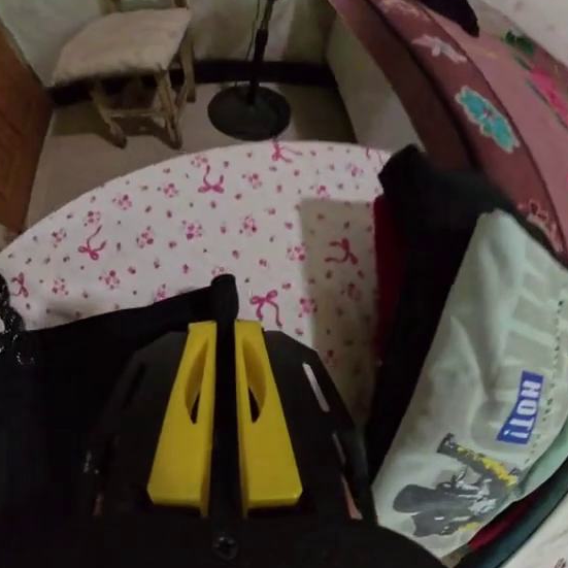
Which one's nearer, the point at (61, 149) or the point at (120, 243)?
the point at (120, 243)

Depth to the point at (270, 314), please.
9.1 in

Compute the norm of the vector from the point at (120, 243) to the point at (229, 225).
4.0 in

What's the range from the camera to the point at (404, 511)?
5.3 in

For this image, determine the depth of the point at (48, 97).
37.0 in

